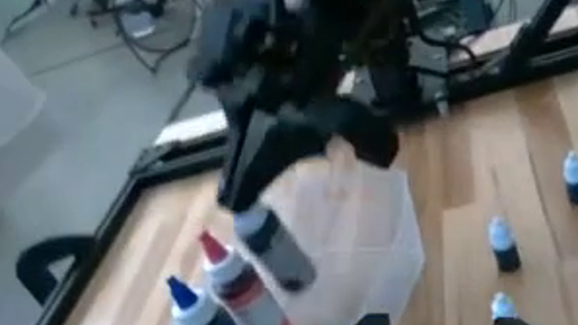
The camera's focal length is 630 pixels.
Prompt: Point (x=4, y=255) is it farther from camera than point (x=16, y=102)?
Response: Yes.

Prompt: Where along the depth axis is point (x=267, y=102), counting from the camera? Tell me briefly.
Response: Looks like 0.455 m.

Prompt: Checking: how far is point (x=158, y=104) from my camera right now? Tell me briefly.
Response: 4.061 m, roughly.

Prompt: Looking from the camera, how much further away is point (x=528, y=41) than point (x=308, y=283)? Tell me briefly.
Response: My estimate is 0.185 m.

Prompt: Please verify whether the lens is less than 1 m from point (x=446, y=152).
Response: Yes.

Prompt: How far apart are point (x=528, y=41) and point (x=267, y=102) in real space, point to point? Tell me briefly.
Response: I get 0.405 m.

